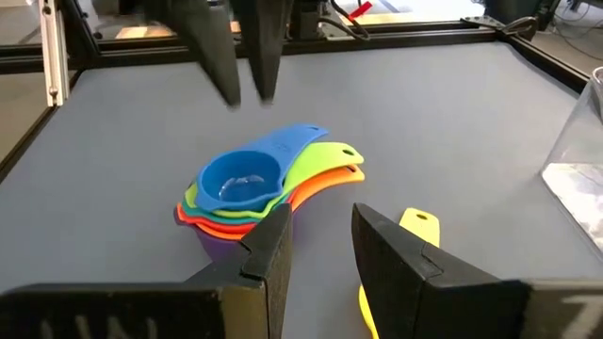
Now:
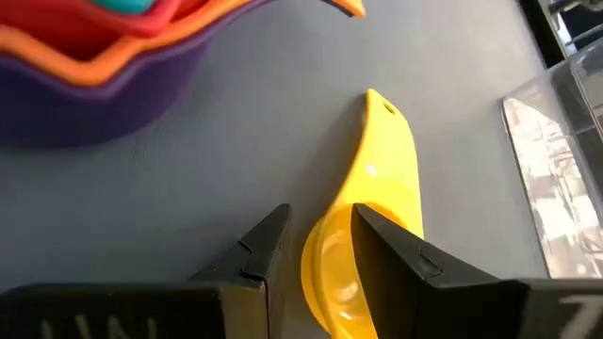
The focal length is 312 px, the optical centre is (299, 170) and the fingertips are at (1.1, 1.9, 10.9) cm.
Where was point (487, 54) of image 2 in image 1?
[522, 144]
